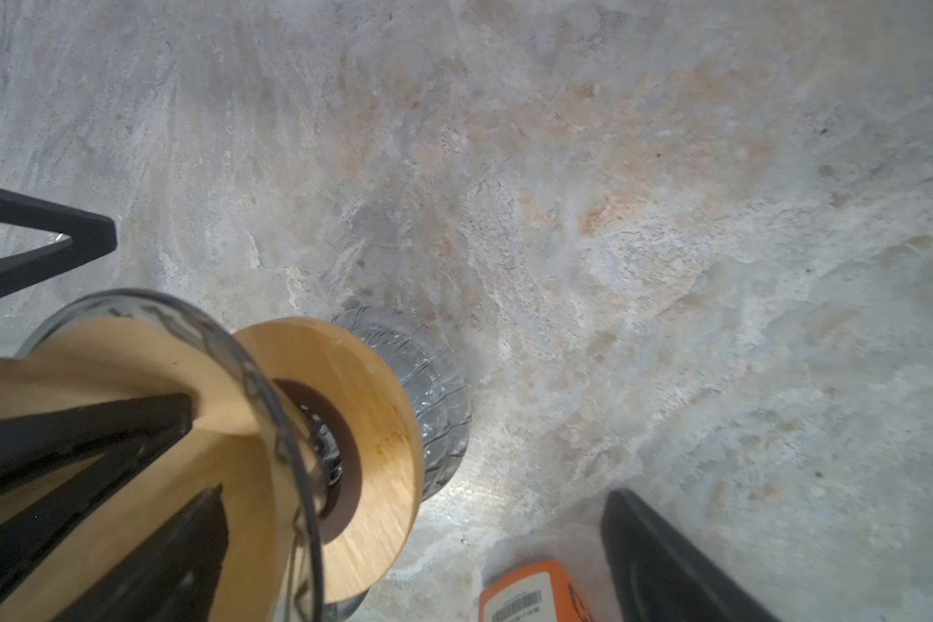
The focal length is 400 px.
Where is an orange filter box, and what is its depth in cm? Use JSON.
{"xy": [532, 607], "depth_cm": 20.2}
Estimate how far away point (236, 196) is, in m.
0.28
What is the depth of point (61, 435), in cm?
9.4
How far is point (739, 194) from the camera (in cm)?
19.3
